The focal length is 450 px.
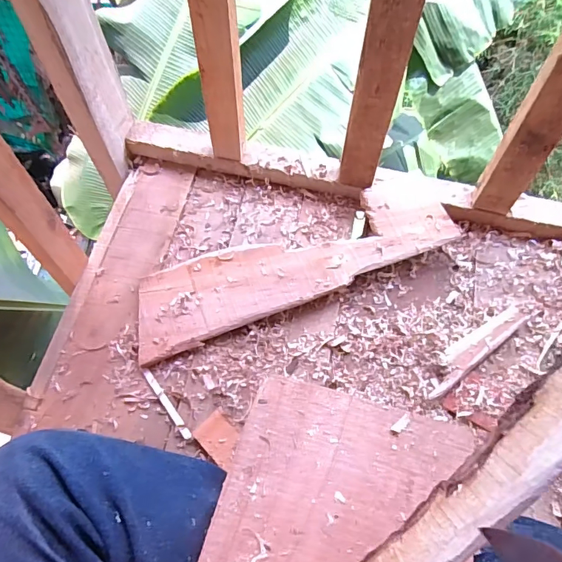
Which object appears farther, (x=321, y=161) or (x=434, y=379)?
(x=321, y=161)

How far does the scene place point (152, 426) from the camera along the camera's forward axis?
0.56m

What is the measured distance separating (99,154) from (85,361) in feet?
1.02

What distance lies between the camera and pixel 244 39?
133.7 centimetres

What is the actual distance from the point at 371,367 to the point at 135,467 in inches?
13.00

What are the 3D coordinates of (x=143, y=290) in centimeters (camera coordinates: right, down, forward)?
(-19.0, 1.3, 61.6)

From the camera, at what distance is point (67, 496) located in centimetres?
31.1

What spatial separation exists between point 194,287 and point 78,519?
0.34 metres

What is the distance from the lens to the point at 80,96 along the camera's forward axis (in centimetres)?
59.2

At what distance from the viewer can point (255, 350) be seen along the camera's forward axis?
598 mm

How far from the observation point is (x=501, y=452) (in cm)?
18.8

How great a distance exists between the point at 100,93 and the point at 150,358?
37.6 centimetres

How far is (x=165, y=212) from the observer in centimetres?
69.7

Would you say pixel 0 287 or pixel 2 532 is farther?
pixel 0 287

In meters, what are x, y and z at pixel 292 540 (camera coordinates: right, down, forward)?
(0.008, 0.196, 0.336)

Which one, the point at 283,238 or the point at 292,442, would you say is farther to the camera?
the point at 283,238

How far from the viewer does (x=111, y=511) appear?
0.32 m

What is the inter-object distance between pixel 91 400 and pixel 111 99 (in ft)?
1.40

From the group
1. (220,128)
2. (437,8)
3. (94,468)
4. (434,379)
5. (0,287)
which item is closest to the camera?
(94,468)

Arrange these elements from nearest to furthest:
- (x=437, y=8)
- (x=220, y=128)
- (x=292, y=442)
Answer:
(x=292, y=442), (x=220, y=128), (x=437, y=8)

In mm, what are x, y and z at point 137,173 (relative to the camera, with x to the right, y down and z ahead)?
(-236, -177, 732)

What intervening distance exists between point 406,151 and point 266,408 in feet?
6.60

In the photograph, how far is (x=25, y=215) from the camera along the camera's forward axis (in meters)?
0.50
